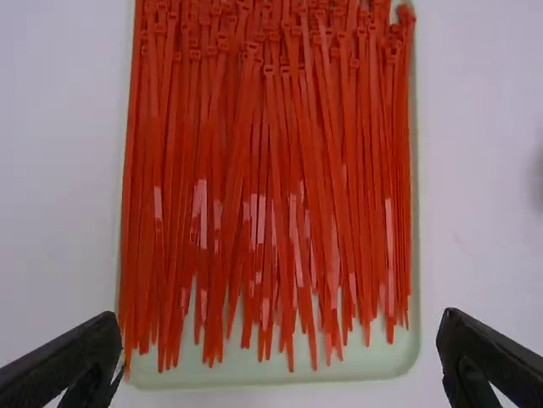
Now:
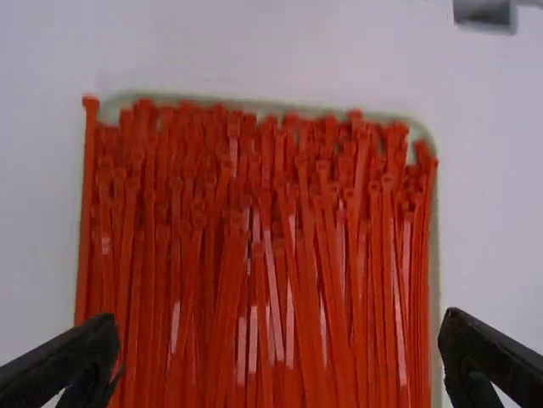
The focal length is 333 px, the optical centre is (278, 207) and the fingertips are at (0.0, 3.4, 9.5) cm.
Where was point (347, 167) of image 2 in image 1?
[340, 15]
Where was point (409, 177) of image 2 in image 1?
[392, 33]
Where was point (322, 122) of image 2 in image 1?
out of view
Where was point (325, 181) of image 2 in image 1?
[322, 25]
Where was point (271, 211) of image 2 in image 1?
[279, 47]
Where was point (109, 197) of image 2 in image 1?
[155, 23]
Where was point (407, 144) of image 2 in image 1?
[390, 6]
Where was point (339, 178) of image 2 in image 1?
[334, 23]
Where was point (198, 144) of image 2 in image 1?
out of view
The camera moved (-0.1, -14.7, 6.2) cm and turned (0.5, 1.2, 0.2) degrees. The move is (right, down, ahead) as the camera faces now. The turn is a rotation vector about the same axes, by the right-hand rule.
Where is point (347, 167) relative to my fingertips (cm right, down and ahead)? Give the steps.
In image 1: (340, 15)
Lens distortion: small
With the camera's turn undone = (340, 15) rotated by (-0.5, -1.2, -0.2) degrees = (332, 19)
Disparity in y = 19 - 167 = -148 px
Pixels from centre = 19 - 207 = -188 px
Depth = (focal length · move down - pixels from centre · move ahead) / disparity = (333 · (-14.7) - (-188) · 6.2) / (-148) = (-4895.1 - (-1165.6)) / (-148) = -3729.5 / (-148) = 25.2 cm
Right of the camera = (x - centre x) · depth / focal length = (347 - 278) · 25.2 / 333 = 5.2 cm
Down from the camera = (y - centre y) · depth / focal length = (167 - 207) · 25.2 / 333 = -3.0 cm
From the fingertips = (right, down, depth) - fingertips = (5.2, -3.0, 25.2) - (0.0, 3.4, 9.5) = (5.2, -6.4, 15.7) cm
If I closed now, would that point be between the fingertips? no
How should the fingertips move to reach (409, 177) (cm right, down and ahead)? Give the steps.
In image 1: (392, 33)
Lens distortion: small
With the camera's turn undone = (392, 33) rotated by (-0.5, -1.2, -0.2) degrees = (383, 37)
Disparity in y = 37 - 177 = -140 px
Pixels from centre = 37 - 207 = -170 px
Depth = (focal length · move down - pixels from centre · move ahead) / disparity = (333 · (-14.7) - (-170) · 6.2) / (-140) = (-4895.1 - (-1054)) / (-140) = -3841.1 / (-140) = 27.4 cm
Right of the camera = (x - centre x) · depth / focal length = (409 - 278) · 27.4 / 333 = 10.8 cm
Down from the camera = (y - centre y) · depth / focal length = (177 - 207) · 27.4 / 333 = -2.5 cm
From the fingertips = (right, down, depth) - fingertips = (10.8, -2.5, 27.4) - (0.0, 3.4, 9.5) = (10.8, -5.9, 17.9) cm
If I closed now, would that point be between the fingertips? no
